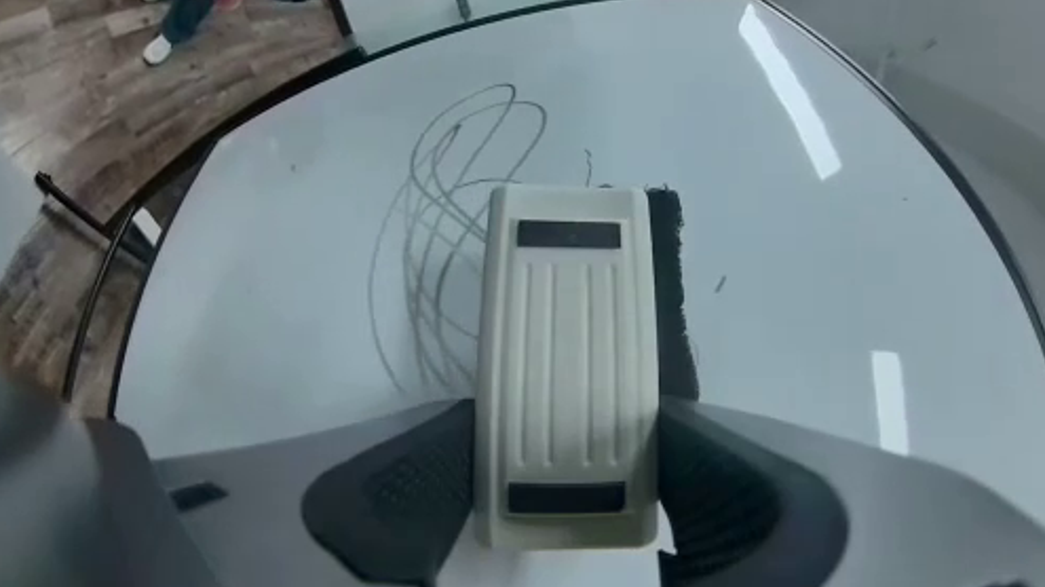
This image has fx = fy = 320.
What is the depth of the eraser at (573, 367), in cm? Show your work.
Physical size ≈ 5.2 cm
Opposite edges: (478, 367), (657, 367)
Apparent size = 657 - 478 = 179 px
Distance = focal length * physical size / apparent size = 320 * 5.2 / 179 = 9.3 cm
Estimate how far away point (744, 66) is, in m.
0.250
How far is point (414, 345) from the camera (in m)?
0.154
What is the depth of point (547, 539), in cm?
7.4
